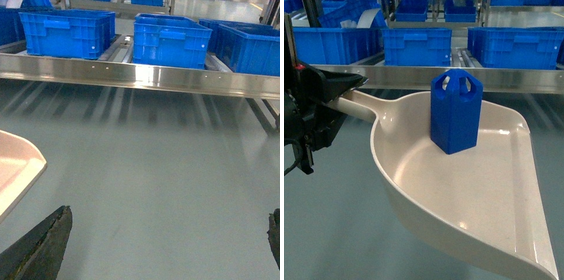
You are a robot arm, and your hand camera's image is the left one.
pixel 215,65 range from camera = 44.5 inches
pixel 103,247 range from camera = 29.1 inches
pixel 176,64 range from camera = 41.0 inches
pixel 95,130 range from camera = 43.3 inches
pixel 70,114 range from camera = 47.5 inches
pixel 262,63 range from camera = 37.8 inches
